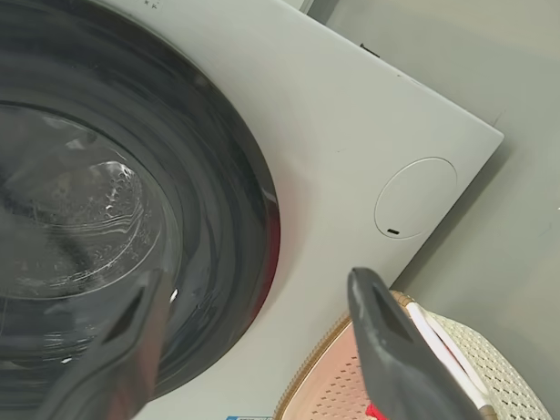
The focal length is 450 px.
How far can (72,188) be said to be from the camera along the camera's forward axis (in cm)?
45.0

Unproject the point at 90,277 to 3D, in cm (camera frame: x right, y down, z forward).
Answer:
(-21.8, 7.7, 50.7)

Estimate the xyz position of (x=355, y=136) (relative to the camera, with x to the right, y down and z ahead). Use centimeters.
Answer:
(7.5, -7.2, 46.1)

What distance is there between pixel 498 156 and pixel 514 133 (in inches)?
1.26

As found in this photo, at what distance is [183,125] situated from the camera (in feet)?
1.287

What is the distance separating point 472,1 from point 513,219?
0.392 m

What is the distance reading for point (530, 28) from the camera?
62.2 cm

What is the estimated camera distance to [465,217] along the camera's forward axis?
1.938 ft

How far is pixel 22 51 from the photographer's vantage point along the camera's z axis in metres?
0.342

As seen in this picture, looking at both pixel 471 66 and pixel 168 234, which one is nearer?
pixel 168 234

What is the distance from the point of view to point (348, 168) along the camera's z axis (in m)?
0.474

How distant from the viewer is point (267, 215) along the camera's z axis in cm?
44.1

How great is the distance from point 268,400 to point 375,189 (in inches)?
13.29

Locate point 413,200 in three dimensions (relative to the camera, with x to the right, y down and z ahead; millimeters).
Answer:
(151, -9, 517)

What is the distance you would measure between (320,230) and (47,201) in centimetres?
28.3

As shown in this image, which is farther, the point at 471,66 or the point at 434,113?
the point at 471,66

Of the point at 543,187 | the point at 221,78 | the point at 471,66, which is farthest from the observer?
the point at 471,66

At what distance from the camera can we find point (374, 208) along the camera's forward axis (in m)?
0.505

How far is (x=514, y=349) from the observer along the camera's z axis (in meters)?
0.465

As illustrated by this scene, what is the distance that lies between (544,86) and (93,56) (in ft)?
1.673

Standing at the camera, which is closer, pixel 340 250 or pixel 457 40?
pixel 340 250

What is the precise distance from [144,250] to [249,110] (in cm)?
19.3

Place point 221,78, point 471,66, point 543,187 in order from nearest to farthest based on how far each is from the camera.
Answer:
point 221,78
point 543,187
point 471,66
